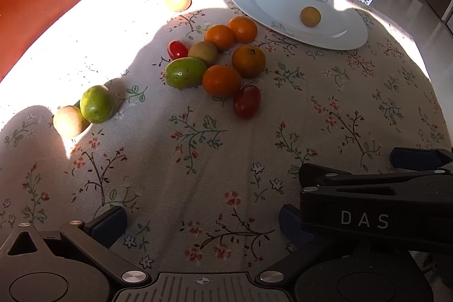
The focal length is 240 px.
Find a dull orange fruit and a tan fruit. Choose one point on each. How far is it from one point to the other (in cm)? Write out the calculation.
Dull orange fruit: pixel (221, 35), depth ≈ 20.5 cm
Tan fruit: pixel (205, 51), depth ≈ 19.6 cm
Gap in the image plane ≈ 2.6 cm
Depth gap = 20.5 − 19.6 = 0.9 cm
Total distance = √(gap in the image plane² + depth gap²) = √(2.6² + 0.9²) = 2.8 cm
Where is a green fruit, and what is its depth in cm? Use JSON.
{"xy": [184, 72], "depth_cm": 18.1}
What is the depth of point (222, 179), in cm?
16.3
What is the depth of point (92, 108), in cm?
16.4
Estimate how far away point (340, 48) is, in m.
0.22
